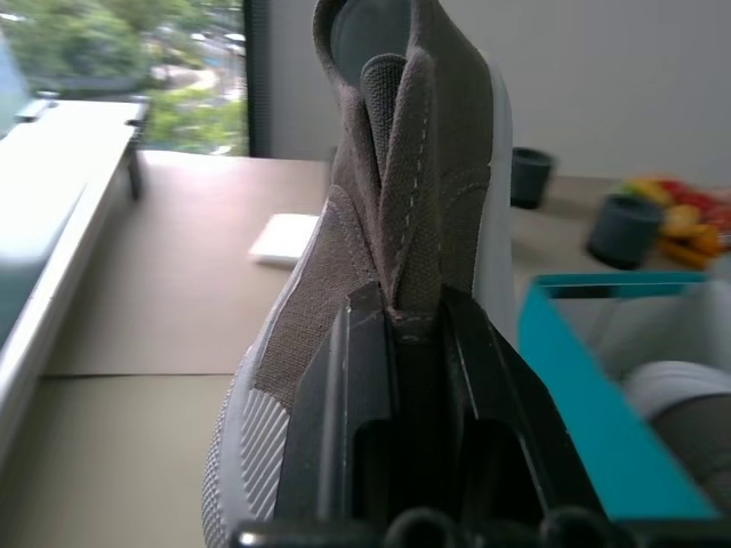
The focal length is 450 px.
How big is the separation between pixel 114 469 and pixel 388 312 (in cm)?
22.8

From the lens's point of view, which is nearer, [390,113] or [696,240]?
[390,113]

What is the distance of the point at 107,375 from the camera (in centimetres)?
28.5

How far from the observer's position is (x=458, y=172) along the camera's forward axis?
104 millimetres

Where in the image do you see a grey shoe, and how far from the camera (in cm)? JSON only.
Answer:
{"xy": [388, 206], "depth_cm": 8.2}

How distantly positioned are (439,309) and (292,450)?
35 mm

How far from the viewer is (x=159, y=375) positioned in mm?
293

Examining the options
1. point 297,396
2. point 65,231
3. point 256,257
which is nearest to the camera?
point 297,396

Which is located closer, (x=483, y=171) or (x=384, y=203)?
(x=384, y=203)

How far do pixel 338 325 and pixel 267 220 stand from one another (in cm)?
41.6

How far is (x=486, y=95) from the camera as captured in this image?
116mm

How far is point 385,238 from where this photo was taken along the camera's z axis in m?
0.082

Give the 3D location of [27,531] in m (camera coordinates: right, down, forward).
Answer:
(-0.155, 0.118, 0.205)

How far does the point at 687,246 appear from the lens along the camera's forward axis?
516mm

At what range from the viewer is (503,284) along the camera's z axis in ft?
0.347

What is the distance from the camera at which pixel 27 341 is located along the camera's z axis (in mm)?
235

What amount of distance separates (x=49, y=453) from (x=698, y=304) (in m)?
0.389

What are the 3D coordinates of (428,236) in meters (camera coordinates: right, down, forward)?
(0.011, -0.007, 0.082)
